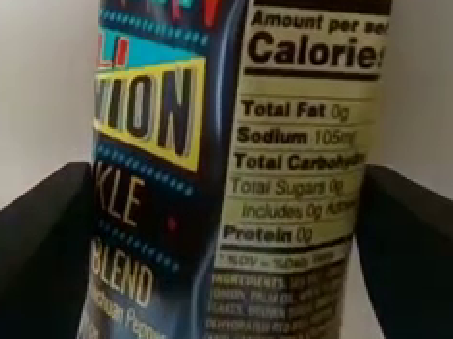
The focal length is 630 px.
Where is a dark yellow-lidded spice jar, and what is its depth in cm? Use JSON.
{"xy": [251, 99], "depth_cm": 8.1}
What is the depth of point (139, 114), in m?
0.088
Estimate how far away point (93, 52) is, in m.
0.133
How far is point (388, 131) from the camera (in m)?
0.133
